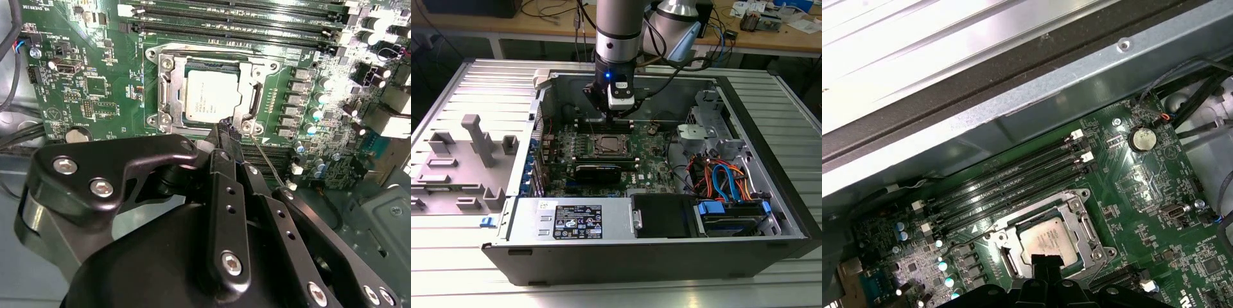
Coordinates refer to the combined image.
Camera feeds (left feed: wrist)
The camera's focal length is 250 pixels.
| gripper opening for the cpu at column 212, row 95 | 44mm |
